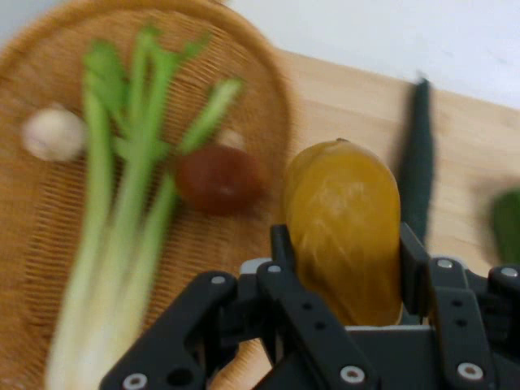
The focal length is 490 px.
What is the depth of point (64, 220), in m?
0.420
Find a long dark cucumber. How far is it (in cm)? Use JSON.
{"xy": [418, 153], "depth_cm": 44.8}
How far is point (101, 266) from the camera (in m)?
0.382
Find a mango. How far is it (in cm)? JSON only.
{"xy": [344, 220], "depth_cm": 17.0}
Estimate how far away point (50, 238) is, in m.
0.415
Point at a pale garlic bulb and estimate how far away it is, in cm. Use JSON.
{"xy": [53, 135], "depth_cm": 40.6}
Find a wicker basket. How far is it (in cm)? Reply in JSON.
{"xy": [268, 98], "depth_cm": 43.0}
